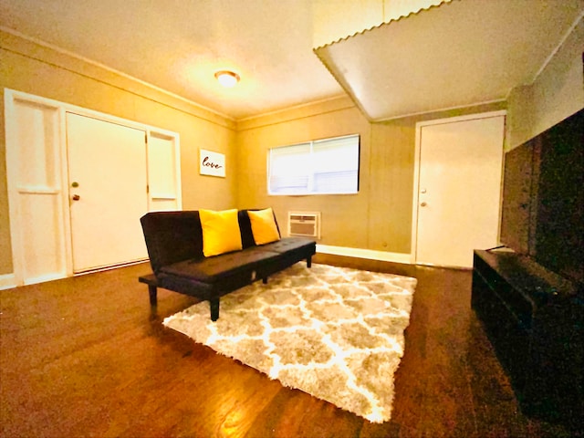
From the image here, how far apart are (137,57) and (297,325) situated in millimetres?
3521

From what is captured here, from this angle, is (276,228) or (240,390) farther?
(276,228)

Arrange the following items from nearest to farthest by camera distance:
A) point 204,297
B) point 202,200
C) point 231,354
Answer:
point 231,354 < point 204,297 < point 202,200

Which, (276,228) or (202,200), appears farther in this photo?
(202,200)

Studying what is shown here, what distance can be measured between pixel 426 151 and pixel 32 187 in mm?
4892

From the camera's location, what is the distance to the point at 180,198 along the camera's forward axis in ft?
12.7

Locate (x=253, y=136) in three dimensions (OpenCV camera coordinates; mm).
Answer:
(-816, -1738, 4699)

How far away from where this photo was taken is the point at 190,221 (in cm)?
216

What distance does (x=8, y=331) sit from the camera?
153 cm

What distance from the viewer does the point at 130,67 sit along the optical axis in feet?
9.68

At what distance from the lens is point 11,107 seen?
2.30 m

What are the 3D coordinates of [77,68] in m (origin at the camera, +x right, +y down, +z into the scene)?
(-2.61, -1.82, 2.71)

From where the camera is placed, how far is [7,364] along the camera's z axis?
1.21 meters

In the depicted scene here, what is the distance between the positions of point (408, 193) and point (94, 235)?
14.3 ft

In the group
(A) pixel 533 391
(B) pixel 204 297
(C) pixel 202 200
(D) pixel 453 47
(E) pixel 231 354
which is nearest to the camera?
(A) pixel 533 391

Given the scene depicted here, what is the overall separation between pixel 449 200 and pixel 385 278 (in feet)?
5.07

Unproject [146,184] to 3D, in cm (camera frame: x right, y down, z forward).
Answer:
(-220, -52, 338)

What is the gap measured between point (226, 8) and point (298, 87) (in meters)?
1.58

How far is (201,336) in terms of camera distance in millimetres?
1450

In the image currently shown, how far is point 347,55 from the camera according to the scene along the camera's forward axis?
2043 mm

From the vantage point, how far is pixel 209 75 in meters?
3.12

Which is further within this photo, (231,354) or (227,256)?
(227,256)

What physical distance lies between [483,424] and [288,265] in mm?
1767
